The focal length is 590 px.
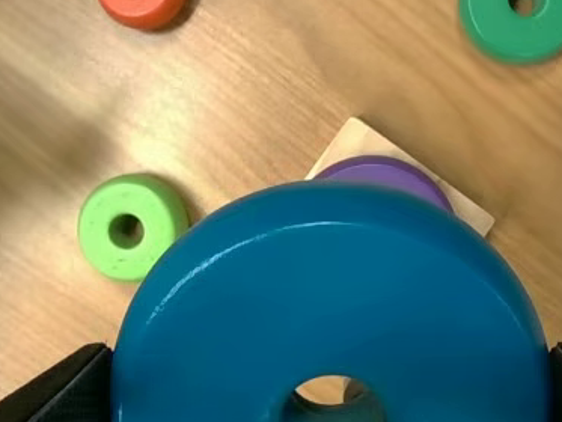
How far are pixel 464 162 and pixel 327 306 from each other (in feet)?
0.732

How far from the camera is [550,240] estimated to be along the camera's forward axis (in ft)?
0.929

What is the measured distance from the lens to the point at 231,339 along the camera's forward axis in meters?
0.083

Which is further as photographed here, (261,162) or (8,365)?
(8,365)

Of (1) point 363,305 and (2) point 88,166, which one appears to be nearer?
(1) point 363,305

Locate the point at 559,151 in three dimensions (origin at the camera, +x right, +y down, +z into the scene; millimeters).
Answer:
(137, -29, 276)

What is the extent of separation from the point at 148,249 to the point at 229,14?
0.122 metres

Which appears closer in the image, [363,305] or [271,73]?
[363,305]

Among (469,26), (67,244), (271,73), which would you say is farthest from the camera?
(67,244)

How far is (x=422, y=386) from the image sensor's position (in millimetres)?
82

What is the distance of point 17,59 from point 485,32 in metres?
0.235

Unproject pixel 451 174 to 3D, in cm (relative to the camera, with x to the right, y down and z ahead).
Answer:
(8.5, -1.8, 28.5)

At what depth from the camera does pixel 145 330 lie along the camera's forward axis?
0.274ft

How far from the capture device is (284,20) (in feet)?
0.937

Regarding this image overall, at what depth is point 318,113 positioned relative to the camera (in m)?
0.290

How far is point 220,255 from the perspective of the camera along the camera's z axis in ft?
0.261

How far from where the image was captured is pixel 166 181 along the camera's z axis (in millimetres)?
305

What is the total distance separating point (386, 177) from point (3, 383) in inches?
9.26

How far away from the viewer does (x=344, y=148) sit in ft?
0.889

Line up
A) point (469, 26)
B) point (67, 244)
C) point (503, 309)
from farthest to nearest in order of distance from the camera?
point (67, 244), point (469, 26), point (503, 309)

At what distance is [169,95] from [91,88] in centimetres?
4.1

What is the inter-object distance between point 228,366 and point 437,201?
0.181m

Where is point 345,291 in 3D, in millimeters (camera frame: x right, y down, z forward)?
(9, 11, 80)
